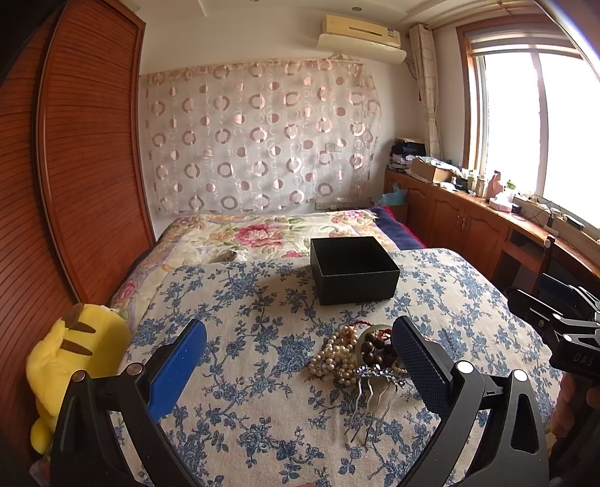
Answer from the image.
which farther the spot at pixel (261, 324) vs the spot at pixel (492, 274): The spot at pixel (492, 274)
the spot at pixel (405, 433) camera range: 167 mm
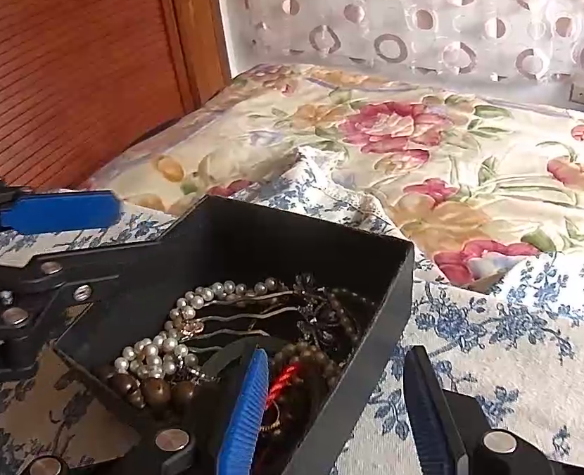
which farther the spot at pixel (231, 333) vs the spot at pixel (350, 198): The spot at pixel (350, 198)
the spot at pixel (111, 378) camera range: 184 mm
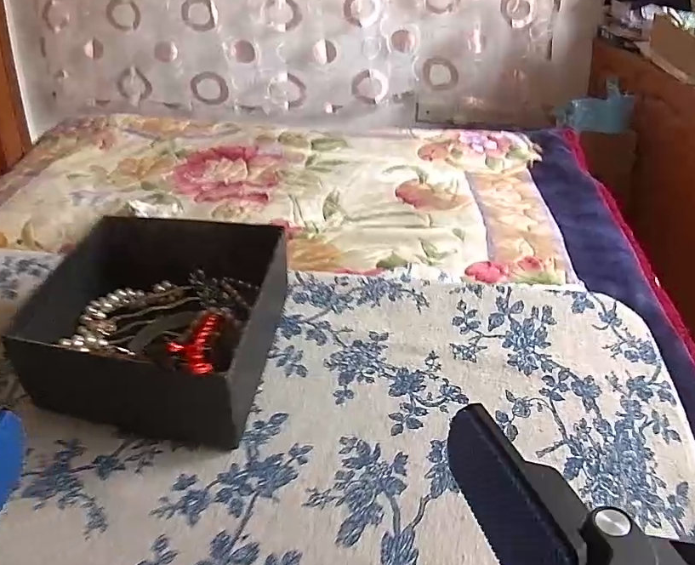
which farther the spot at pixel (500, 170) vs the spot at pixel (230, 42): The spot at pixel (230, 42)
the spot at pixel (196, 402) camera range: 228 mm
